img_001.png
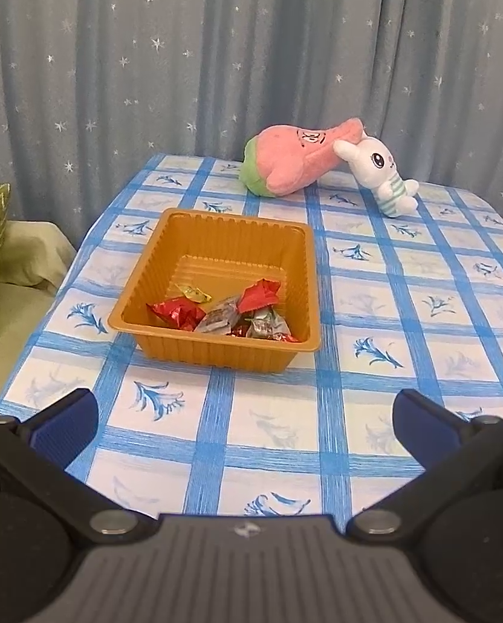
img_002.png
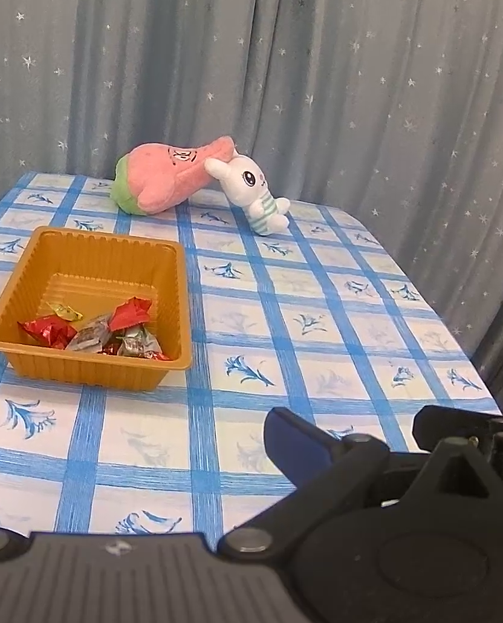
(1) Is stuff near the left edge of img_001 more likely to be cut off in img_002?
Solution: yes
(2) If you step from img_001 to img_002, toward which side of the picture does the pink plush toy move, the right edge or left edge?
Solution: left edge
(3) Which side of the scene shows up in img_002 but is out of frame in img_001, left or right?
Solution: right
